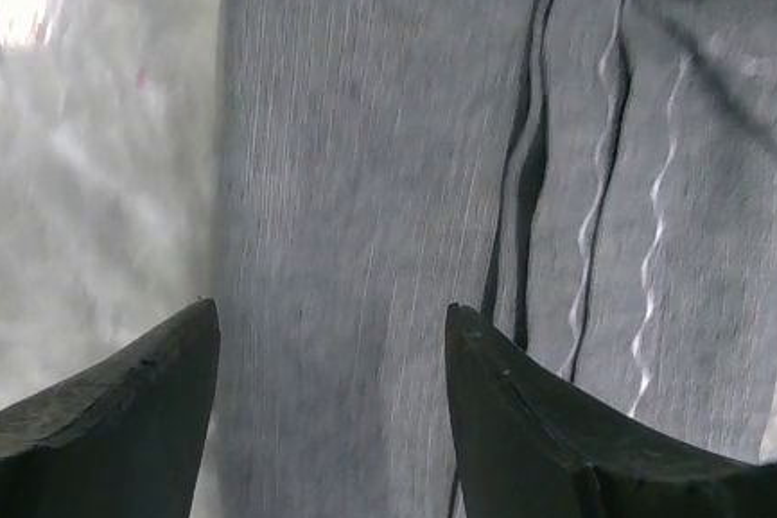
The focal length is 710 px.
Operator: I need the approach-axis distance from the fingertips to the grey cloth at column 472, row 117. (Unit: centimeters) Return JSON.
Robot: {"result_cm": 6.7}
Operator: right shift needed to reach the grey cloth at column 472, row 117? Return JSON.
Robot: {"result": true}
